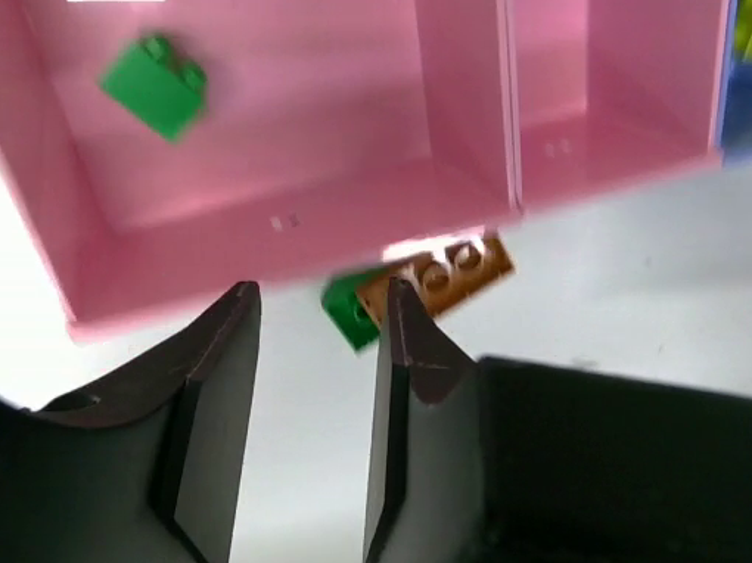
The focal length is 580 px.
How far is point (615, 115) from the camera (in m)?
0.24
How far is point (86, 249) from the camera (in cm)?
20.5
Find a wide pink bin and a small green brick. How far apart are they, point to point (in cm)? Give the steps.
Wide pink bin: pixel (353, 134), depth ≈ 24.2 cm
Small green brick: pixel (159, 86), depth ≈ 19.1 cm
Offset in the image plane ≈ 6.7 cm
Depth offset = 24.2 - 19.1 = 5.1 cm
Total distance = √(offset in the image plane² + depth offset²) = √(6.7² + 5.1²) = 8.4 cm
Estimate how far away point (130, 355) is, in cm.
26.6
